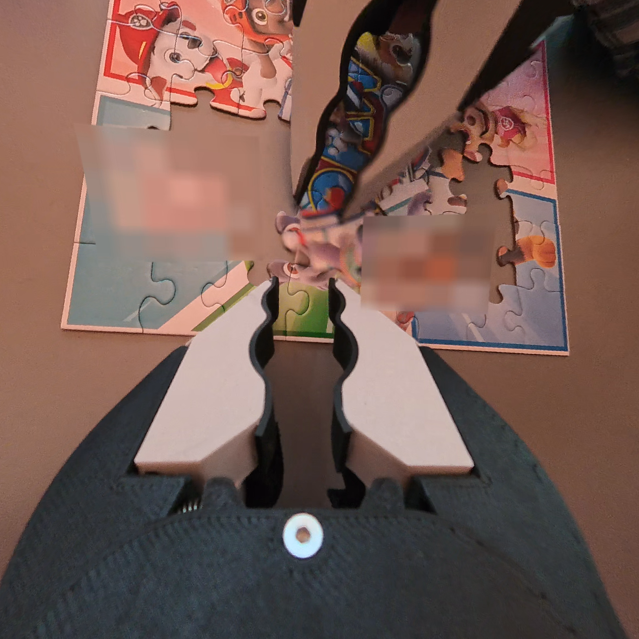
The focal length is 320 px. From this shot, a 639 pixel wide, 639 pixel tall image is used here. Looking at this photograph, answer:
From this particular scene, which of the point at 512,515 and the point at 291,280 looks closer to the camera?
the point at 512,515

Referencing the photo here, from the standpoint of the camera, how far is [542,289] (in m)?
0.195

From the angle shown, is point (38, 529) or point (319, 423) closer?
point (38, 529)

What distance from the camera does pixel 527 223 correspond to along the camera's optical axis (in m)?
0.198

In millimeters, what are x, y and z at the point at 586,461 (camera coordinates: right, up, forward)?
(149, -80, 186)

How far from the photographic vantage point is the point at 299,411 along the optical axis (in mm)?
151

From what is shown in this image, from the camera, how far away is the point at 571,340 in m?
0.195

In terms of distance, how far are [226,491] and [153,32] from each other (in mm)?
214

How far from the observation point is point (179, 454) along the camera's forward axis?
0.064m

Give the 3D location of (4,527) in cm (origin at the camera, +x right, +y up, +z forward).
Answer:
(-12.2, -8.0, 11.7)

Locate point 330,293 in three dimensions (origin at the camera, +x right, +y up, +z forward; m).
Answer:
(0.004, 0.010, 0.126)

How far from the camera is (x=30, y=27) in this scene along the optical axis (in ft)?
0.463

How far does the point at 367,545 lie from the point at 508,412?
162mm

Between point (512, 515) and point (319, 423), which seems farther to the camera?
point (319, 423)

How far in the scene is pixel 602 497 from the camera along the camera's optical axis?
0.186 m

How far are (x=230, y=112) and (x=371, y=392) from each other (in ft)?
0.526

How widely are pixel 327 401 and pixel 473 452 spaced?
9.3 cm

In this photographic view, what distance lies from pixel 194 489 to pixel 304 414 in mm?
92

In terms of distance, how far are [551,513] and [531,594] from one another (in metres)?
0.018

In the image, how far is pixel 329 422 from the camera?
154mm

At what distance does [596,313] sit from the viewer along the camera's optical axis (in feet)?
0.664
